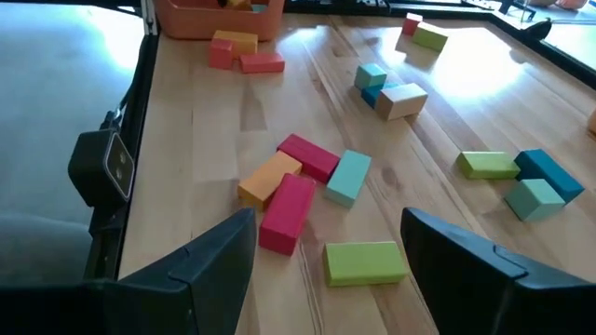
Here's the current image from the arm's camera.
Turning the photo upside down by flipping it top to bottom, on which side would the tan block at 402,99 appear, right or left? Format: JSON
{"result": "right"}
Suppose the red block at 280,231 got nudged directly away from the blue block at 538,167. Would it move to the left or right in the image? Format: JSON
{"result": "left"}
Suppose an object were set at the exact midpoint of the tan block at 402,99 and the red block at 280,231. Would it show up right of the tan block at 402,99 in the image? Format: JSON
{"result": "no"}
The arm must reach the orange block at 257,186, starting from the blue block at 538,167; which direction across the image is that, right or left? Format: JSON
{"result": "left"}
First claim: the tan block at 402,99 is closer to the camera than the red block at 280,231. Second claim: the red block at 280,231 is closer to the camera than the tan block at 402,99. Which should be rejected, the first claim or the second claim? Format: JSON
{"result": "the first claim"}
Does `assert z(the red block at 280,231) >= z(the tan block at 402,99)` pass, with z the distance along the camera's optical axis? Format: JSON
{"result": "no"}
